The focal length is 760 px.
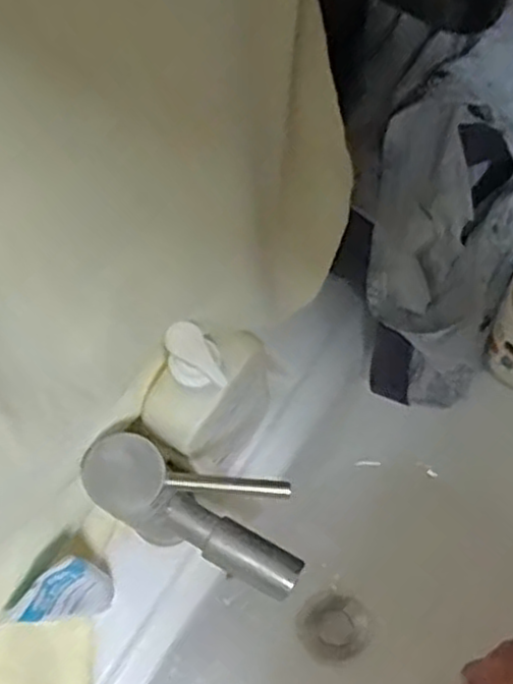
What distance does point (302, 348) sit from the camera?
613 millimetres

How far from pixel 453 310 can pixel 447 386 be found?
69mm

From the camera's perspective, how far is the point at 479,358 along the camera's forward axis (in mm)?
597

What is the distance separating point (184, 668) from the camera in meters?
0.636

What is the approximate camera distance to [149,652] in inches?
22.40

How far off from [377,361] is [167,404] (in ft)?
0.692

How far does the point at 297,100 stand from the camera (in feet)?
1.131

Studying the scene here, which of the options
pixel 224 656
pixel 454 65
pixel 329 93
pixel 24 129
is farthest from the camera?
pixel 224 656

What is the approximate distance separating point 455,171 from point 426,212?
33 millimetres

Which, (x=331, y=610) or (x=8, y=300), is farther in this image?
(x=331, y=610)

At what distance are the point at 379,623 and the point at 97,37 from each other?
22.61 inches

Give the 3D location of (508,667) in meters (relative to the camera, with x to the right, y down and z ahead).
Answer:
(0.192, 0.248, 0.545)

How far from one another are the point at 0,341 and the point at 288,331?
13.79 inches

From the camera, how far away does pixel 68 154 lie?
0.251 metres

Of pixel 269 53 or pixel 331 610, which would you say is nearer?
pixel 269 53

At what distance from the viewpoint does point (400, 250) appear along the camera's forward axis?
53.0cm

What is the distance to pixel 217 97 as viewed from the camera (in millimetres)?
280

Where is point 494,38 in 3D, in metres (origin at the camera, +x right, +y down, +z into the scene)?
(0.155, -0.196, 0.510)

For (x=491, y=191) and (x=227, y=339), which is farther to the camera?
(x=491, y=191)

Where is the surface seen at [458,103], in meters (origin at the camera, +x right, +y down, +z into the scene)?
(0.133, -0.155, 0.510)

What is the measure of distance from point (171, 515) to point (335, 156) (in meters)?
0.231

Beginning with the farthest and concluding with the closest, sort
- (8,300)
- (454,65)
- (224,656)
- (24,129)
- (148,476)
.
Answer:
(224,656) → (454,65) → (148,476) → (8,300) → (24,129)

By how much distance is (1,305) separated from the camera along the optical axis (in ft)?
0.868
